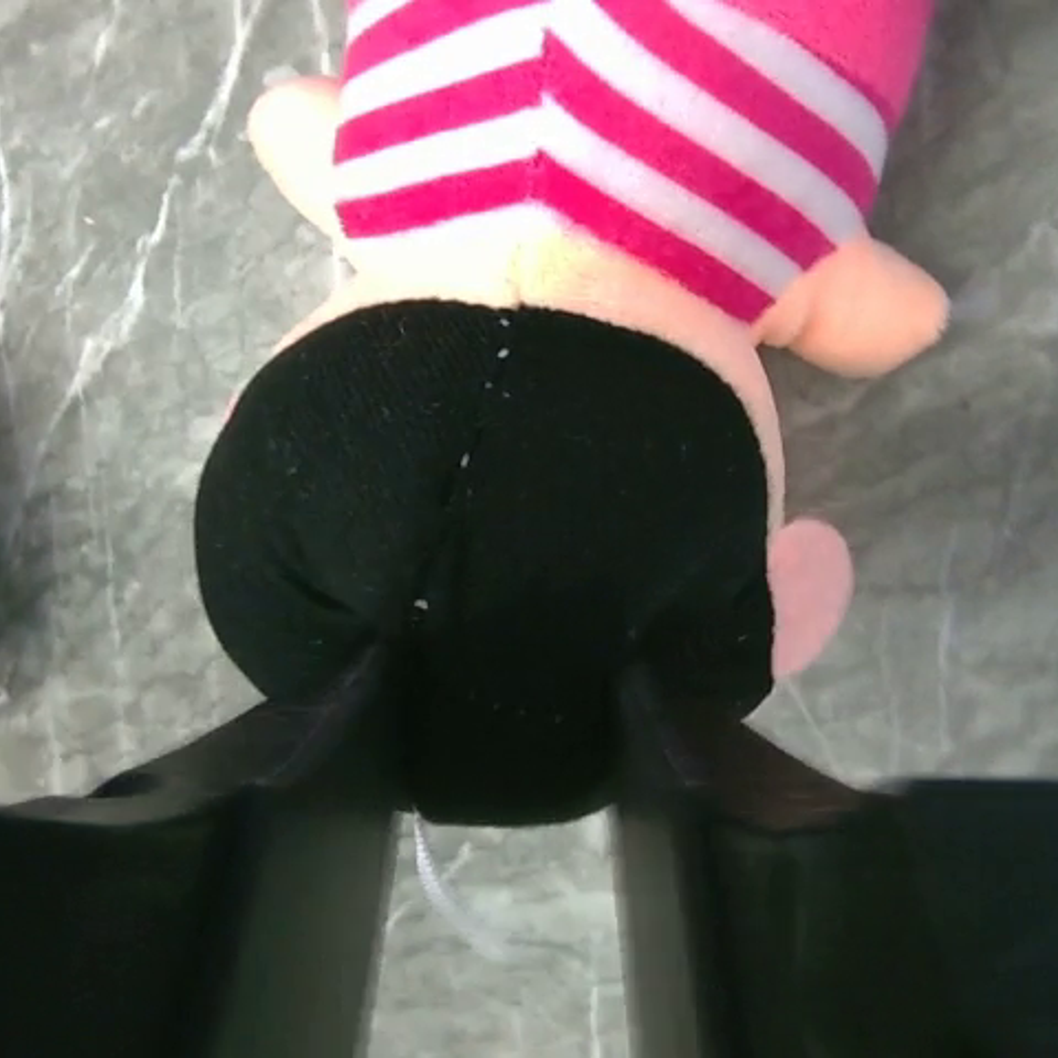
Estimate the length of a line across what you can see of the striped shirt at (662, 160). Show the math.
True span ≈ 8.2 cm
Edge pixels: (336, 160), (882, 160)
Apparent span = 882 - 336 = 546 px
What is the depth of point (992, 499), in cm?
17.0
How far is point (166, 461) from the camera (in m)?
0.231
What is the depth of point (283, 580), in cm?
12.3
